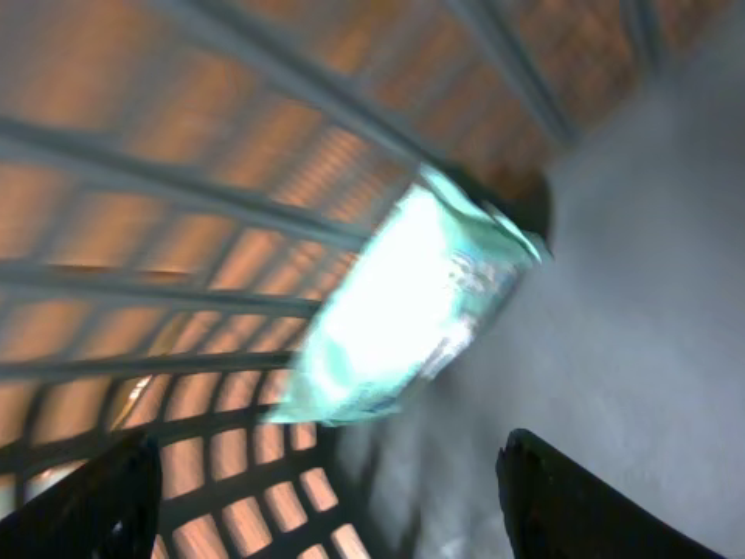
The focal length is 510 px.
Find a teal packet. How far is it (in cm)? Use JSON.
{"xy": [447, 255], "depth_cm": 17.8}
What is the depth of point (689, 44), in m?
0.183
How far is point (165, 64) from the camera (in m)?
0.092
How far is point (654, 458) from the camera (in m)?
0.188
